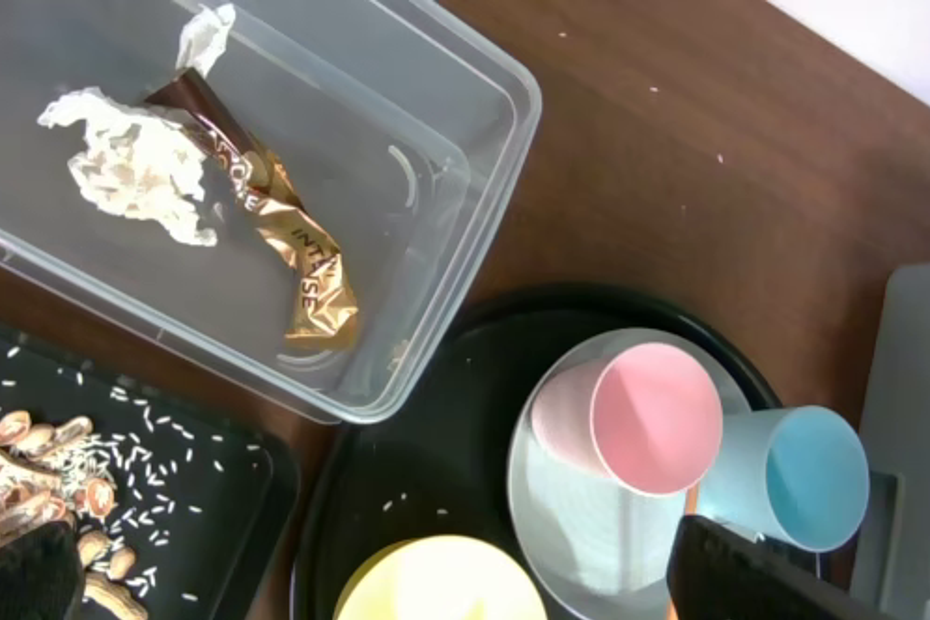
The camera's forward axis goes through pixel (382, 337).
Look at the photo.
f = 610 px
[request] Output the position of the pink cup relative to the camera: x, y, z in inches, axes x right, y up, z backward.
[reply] (5.2, -1.5, -12.6)
